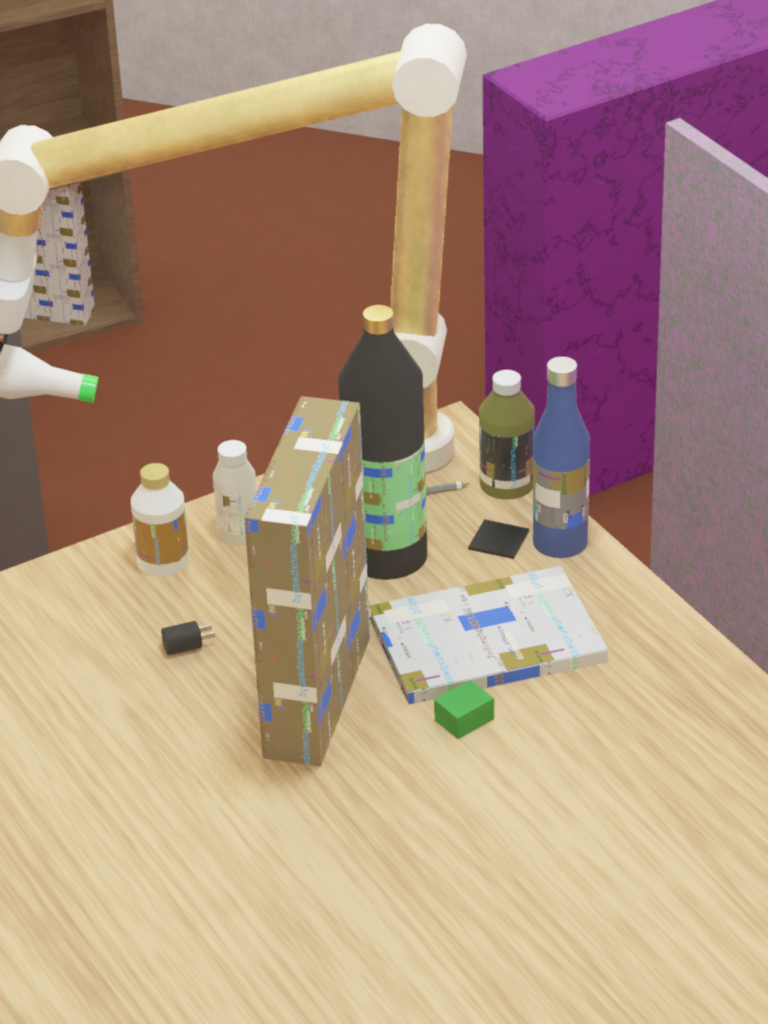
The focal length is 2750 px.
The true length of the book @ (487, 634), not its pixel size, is 0.22 m.
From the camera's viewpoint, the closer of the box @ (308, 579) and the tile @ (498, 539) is the box.
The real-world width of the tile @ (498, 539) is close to 0.05 m.
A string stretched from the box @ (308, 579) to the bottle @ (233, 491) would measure 0.41 m.
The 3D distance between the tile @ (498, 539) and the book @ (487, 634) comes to 0.18 m.
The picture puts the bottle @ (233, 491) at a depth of 2.96 m.
